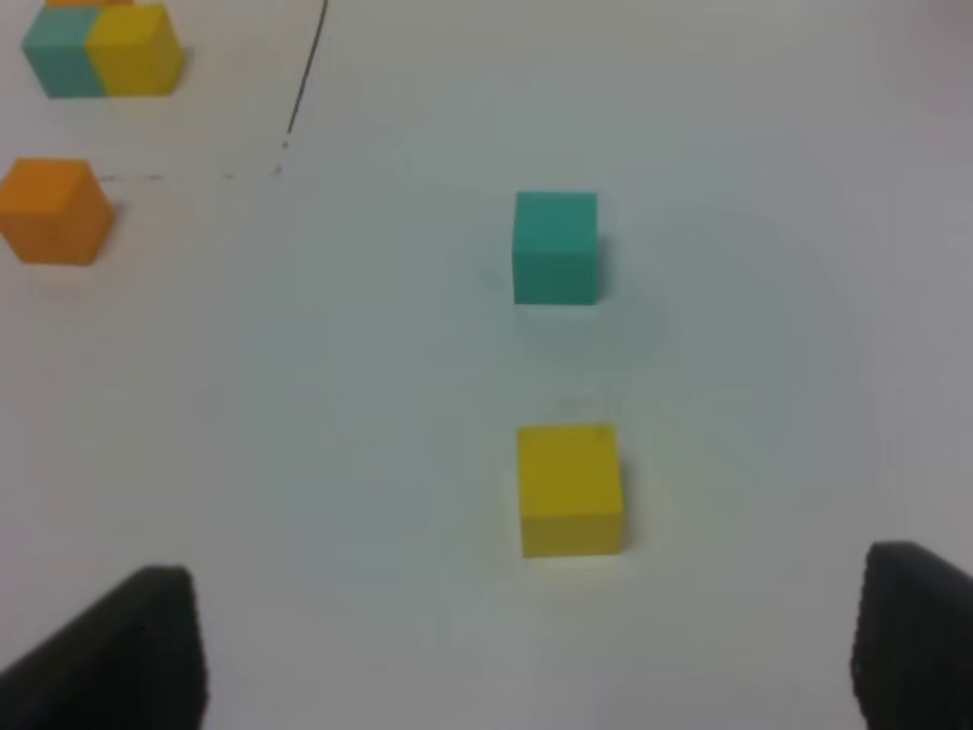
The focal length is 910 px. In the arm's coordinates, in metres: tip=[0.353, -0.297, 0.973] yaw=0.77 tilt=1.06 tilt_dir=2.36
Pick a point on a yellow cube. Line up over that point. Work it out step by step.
Yellow cube: pixel (569, 487)
Where the gripper would land: below the picture
Gap right in the picture ≈ 0.020 m
Gap up in the picture ≈ 0.134 m
Picture right, in the arm's axes = (cos(yaw), sin(yaw)) = (cos(0.77), sin(0.77)) = (0.718, 0.696)
Picture up, in the arm's axes = (-sin(yaw), cos(yaw)) = (-0.696, 0.718)
Move = gap right · picture right + gap up · picture up = 0.020 · (0.718, 0.696) + 0.134 · (-0.696, 0.718) = (-0.079, 0.110) m
Target = tip + move = (0.353, -0.297) + (-0.079, 0.110) = (0.274, -0.187) m
Distance to move = √((-0.079)² + 0.110²) = 0.135 m
Lined up already (within 0.02 m)? 0.135 ≥ 0.02, so no
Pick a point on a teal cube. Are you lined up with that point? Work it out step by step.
Teal cube: pixel (557, 247)
Where the gripper would land: below the picture
Gap right in the picture ≈ 0.023 m
Gap up in the picture ≈ 0.262 m
Picture right, in the arm's axes = (cos(yaw), sin(yaw)) = (cos(0.77), sin(0.77)) = (0.718, 0.696)
Picture up, in the arm's axes = (-sin(yaw), cos(yaw)) = (-0.696, 0.718)
Move = gap right · picture right + gap up · picture up = 0.023 · (0.718, 0.696) + 0.262 · (-0.696, 0.718) = (-0.166, 0.204) m
Target = tip + move = (0.353, -0.297) + (-0.166, 0.204) = (0.187, -0.093) m
Distance to move = √((-0.166)² + 0.204²) = 0.263 m
Lined up (within 0.02 m)? 0.263 ≥ 0.02, so no
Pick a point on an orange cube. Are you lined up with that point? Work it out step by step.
Orange cube: pixel (55, 210)
Where the gripper would land: below the picture
Gap right in the picture ≈ -0.222 m
Gap up in the picture ≈ 0.296 m
Picture right, in the arm's axes = (cos(yaw), sin(yaw)) = (cos(0.77), sin(0.77)) = (0.718, 0.696)
Picture up, in the arm's axes = (-sin(yaw), cos(yaw)) = (-0.696, 0.718)
Move = gap right · picture right + gap up · picture up = -0.222 · (0.718, 0.696) + 0.296 · (-0.696, 0.718) = (-0.365, 0.058) m
Target = tip + move = (0.353, -0.297) + (-0.365, 0.058) = (-0.012, -0.239) m
Distance to move = √((-0.365)² + 0.058²) = 0.370 m
Lined up (within 0.02 m)? 0.370 ≥ 0.02, so no
